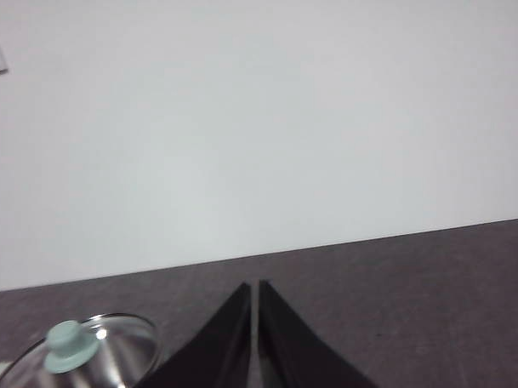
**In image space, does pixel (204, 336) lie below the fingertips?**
Yes.

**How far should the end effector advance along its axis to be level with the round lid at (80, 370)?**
16.8 cm.

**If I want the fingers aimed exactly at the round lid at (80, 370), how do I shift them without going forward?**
15.7 cm left and 19.7 cm down.

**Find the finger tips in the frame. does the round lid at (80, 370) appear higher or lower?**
Lower.

